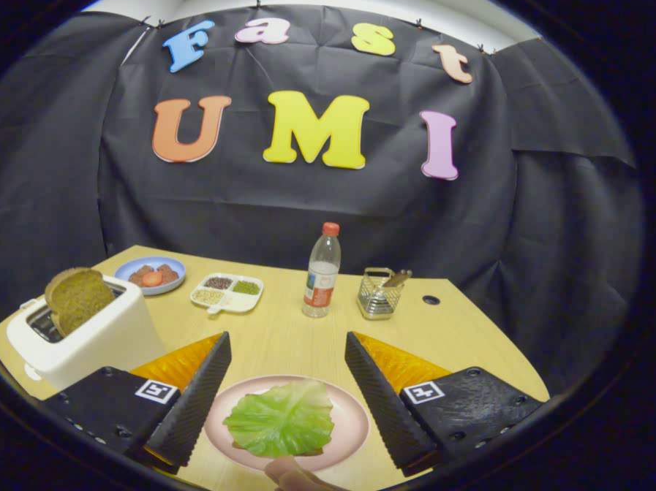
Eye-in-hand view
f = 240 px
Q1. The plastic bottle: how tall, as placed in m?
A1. 0.222

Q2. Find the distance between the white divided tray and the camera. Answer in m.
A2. 0.489

